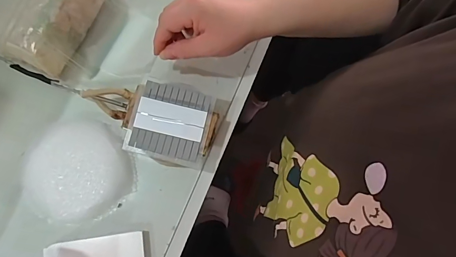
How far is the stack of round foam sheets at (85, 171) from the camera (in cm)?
40.6
